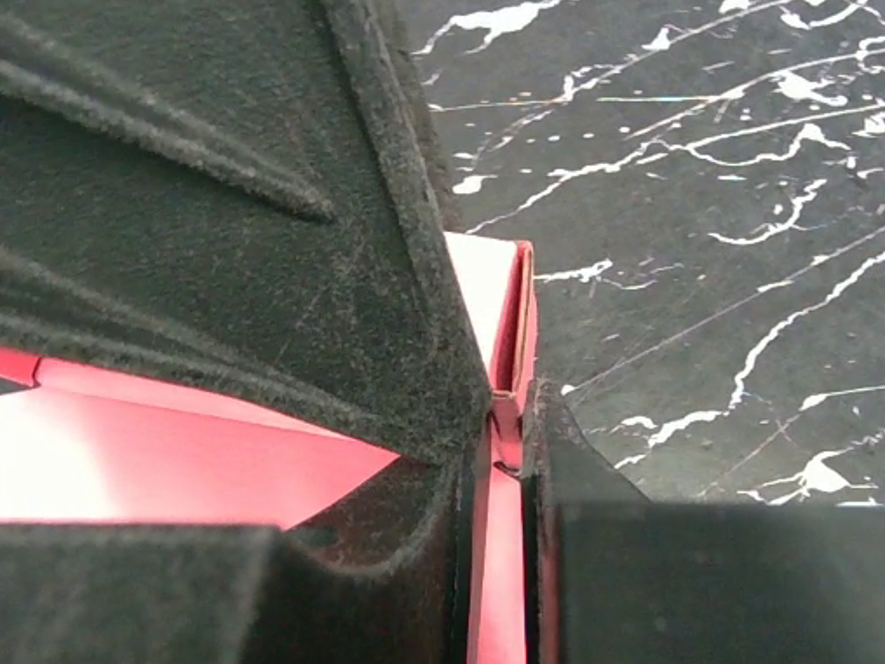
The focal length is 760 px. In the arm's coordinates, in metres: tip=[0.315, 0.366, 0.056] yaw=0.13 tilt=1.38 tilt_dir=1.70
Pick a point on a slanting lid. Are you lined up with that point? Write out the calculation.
Slanting lid: at (117, 187)
Going straight down, the gripper lands at: (506, 398)
Offset right in the image: about -0.034 m
Offset up in the image: about -0.012 m (as if seen from straight overhead; perspective puts the point's pixel above the landing spot)
Image right, in the arm's axes = (cos(yaw), sin(yaw)) = (cos(0.13), sin(0.13)) = (0.992, 0.130)
Image up, in the arm's axes = (-sin(yaw), cos(yaw)) = (-0.130, 0.992)
Move = offset right * image right + offset up * image up = -0.034 * (0.992, 0.130) + (-0.012) * (-0.130, 0.992) = (-0.032, -0.016) m
Target = tip + move = (0.315, 0.366) + (-0.032, -0.016) = (0.283, 0.350) m
Length of the move = sqrt((-0.032)^2 + (-0.016)^2) = 0.036 m
Lined up (within 0.02 m)? 0.036 >= 0.02, so no
